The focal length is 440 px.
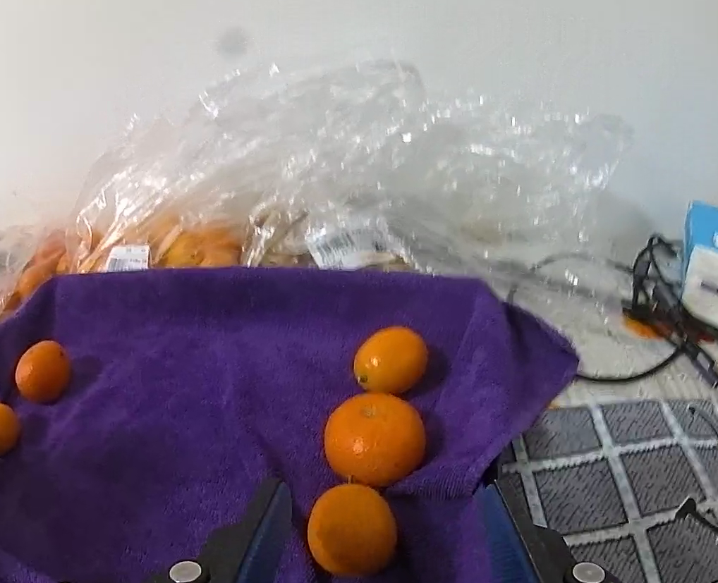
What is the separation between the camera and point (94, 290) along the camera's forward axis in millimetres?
275

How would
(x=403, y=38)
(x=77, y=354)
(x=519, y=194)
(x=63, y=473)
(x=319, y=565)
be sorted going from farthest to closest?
1. (x=403, y=38)
2. (x=519, y=194)
3. (x=77, y=354)
4. (x=63, y=473)
5. (x=319, y=565)

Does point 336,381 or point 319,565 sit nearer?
point 319,565

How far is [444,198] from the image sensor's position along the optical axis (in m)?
0.299

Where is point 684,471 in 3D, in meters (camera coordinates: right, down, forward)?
(0.147, 0.074, 0.143)

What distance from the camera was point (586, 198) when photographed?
0.944ft

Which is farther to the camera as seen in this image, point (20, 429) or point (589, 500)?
point (20, 429)

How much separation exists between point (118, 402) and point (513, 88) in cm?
37.1

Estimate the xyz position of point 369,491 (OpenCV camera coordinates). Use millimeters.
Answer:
(3, 66, 134)

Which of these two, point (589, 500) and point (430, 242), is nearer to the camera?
point (589, 500)

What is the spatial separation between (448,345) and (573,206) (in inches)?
6.41

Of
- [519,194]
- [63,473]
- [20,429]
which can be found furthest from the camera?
[519,194]

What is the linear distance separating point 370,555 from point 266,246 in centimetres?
21.2

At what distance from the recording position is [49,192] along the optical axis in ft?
1.294

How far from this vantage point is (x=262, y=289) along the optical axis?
0.831 ft

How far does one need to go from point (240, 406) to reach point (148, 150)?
241 mm

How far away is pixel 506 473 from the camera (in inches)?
6.50

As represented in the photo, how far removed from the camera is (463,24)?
30.6cm

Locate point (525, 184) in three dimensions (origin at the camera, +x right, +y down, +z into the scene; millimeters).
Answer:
(117, -81, 291)

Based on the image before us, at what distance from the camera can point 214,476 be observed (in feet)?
0.552

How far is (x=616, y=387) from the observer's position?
199 mm

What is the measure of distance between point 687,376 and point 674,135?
0.854 ft

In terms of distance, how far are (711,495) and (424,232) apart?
222mm
